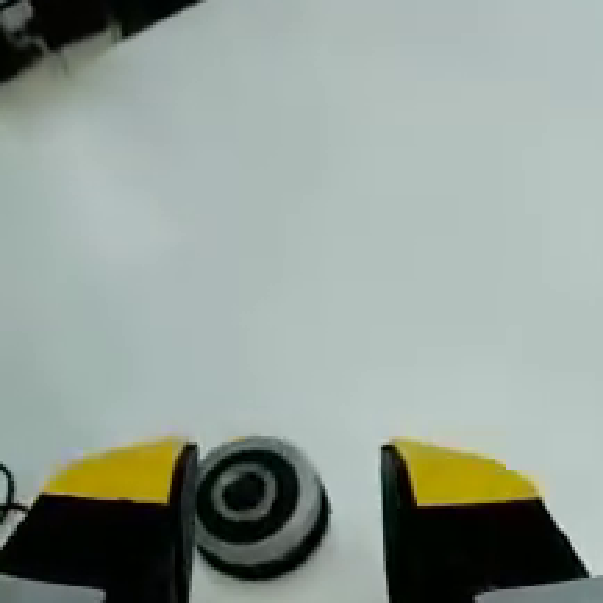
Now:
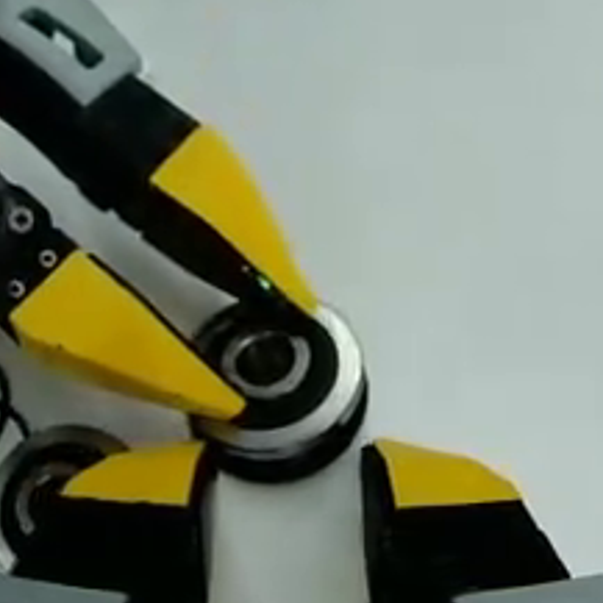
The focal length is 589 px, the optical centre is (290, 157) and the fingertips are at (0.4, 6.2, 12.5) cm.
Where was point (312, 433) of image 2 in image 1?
[285, 543]
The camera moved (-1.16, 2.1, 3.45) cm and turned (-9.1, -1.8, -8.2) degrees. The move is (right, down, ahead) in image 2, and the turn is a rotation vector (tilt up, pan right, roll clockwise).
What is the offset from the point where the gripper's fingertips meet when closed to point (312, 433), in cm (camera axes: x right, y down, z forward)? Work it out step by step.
Same point in image 1: (285, 543)
Lens distortion: too large to triangulate
Estimated depth ≈ 11.0 cm
Right of the camera ≈ 0.4 cm
Down from the camera ≈ 5.6 cm
From the fingertips = (right, down, depth) - fingertips = (0.4, 5.6, 11.0) - (0.4, 6.2, 12.5) = (0.0, -0.6, -1.5) cm
Would closing now pinch that exact spot? yes
